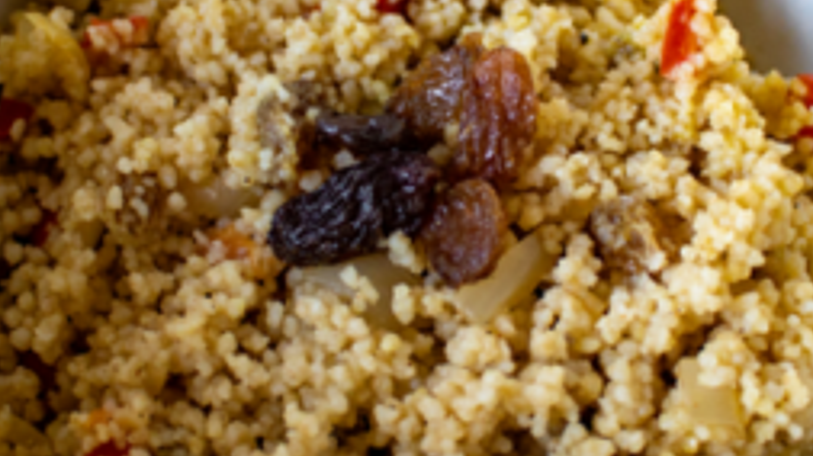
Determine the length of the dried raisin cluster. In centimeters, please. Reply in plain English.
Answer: It comes to about 2.8 centimetres.
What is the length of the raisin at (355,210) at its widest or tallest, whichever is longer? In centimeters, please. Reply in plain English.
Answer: Best guess, 1.6 centimetres.
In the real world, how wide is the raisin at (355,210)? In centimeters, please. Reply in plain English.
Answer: About 0.8 centimetres across.
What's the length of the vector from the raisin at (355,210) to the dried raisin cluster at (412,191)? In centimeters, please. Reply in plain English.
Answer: Straight line: 0.6 centimetres.
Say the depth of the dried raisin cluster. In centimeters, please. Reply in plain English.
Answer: That's 15.6 centimetres.
